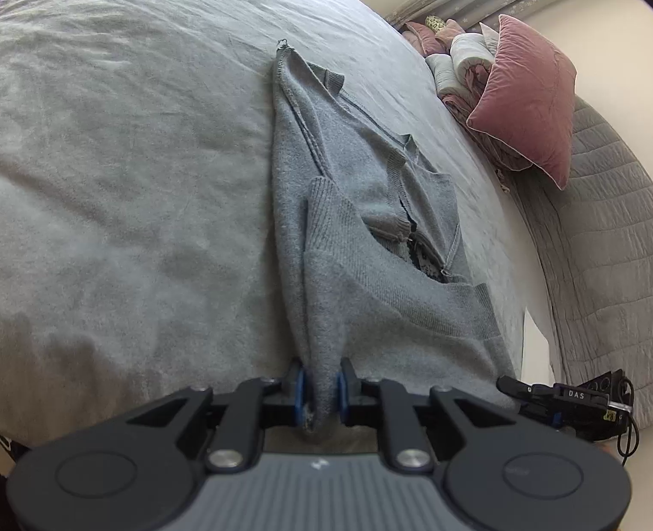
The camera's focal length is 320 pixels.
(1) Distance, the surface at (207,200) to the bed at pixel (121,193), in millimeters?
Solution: 52 mm
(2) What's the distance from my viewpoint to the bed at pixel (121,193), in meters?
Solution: 0.138 m
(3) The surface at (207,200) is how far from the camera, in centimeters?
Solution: 17.6 cm
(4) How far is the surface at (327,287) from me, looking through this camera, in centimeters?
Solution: 15.7 cm
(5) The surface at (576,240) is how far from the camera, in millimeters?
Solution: 868 mm
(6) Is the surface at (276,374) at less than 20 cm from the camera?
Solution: yes
